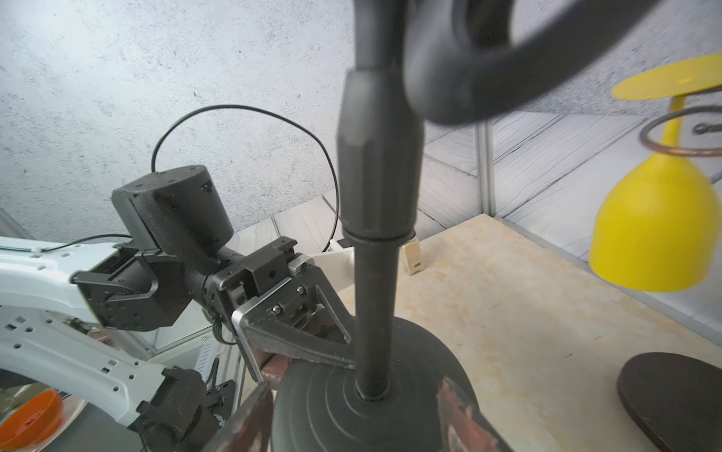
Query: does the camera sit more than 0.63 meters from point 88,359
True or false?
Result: False
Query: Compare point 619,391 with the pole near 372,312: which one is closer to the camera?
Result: The pole near 372,312
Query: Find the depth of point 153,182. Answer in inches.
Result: 7.1 inches
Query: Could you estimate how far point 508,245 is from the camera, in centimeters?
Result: 60.0 centimeters
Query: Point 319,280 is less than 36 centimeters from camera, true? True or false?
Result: True
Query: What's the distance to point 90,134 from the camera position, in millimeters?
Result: 463 millimeters
